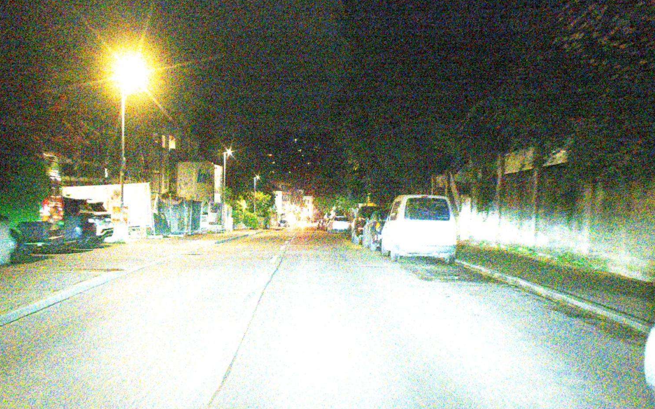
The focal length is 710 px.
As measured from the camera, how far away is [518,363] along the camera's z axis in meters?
6.71

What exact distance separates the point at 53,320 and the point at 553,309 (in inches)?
273

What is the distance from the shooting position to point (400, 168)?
38.8m

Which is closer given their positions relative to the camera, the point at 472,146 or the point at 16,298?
the point at 16,298

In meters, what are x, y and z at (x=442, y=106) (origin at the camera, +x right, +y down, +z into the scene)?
(4.54, -3.71, 28.07)

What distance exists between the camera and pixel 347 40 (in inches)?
997

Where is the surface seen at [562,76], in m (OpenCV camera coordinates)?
(5.39, -2.80, 16.23)

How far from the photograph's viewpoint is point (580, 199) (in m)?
16.8

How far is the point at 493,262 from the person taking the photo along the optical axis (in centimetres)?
1752

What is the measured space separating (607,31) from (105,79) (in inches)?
1171

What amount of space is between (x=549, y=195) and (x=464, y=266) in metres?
3.27

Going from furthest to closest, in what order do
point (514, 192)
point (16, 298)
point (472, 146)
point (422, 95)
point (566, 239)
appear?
point (422, 95) > point (472, 146) > point (514, 192) > point (566, 239) > point (16, 298)

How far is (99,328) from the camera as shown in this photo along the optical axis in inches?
337

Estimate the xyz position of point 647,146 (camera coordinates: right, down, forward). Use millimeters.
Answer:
(5806, -1008, 12837)

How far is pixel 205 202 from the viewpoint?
162 ft

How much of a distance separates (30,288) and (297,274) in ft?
17.5

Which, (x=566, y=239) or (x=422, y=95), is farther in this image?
(x=422, y=95)

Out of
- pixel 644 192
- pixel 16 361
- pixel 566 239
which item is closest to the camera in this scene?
pixel 16 361

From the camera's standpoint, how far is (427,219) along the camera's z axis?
18914 millimetres

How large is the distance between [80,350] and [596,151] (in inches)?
447

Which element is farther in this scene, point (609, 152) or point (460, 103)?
point (460, 103)

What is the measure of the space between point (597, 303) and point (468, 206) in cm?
1961

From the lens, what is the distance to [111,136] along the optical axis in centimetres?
4388
